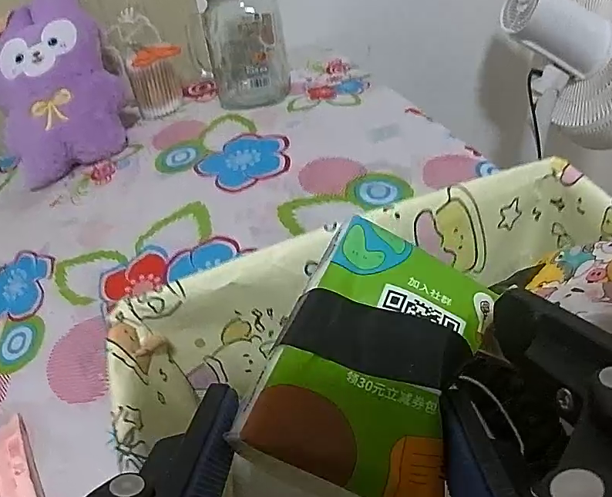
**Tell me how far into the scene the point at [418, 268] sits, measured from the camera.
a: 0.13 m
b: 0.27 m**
a

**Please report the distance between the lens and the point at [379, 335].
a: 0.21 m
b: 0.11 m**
b

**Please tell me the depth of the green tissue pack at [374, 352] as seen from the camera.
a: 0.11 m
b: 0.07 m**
a

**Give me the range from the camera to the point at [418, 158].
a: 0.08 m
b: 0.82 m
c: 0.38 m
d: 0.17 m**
c

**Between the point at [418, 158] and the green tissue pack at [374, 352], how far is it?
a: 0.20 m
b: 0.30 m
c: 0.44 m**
b

